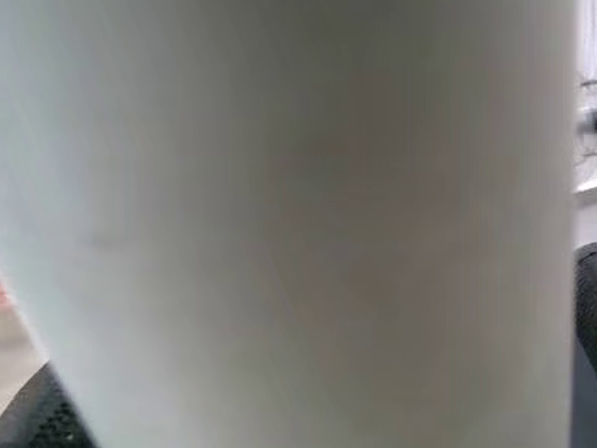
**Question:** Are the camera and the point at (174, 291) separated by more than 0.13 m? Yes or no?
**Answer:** No

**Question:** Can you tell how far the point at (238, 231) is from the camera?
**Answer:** Roughly 0.049 m

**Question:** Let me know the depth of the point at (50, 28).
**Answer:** Roughly 0.049 m

